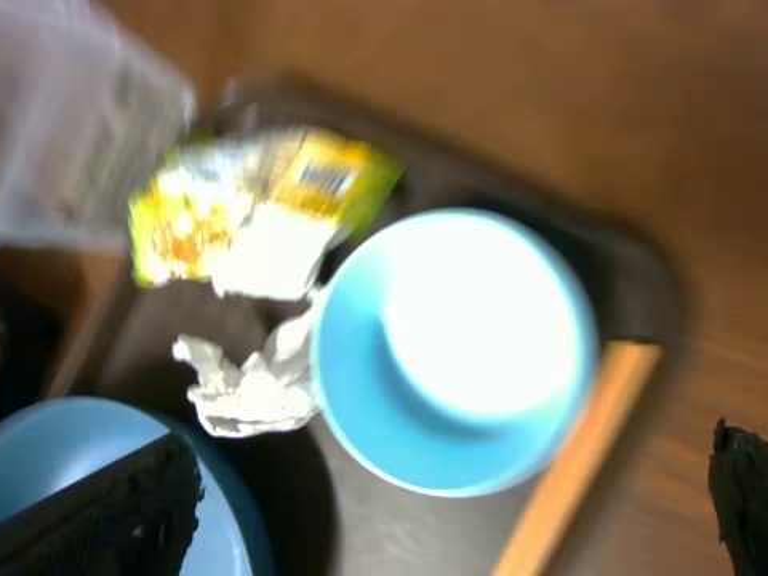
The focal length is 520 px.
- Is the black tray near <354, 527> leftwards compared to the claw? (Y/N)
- Y
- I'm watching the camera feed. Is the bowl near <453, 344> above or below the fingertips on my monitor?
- The bowl near <453, 344> appears above the fingertips in the shot.
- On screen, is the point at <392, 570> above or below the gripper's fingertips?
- The point at <392, 570> appears below the gripper's fingertips in the image.
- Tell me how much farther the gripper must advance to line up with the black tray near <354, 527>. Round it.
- 5 in along the approach axis.
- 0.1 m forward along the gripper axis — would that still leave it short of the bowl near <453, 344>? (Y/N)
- Y
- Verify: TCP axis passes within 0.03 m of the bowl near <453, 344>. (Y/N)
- N
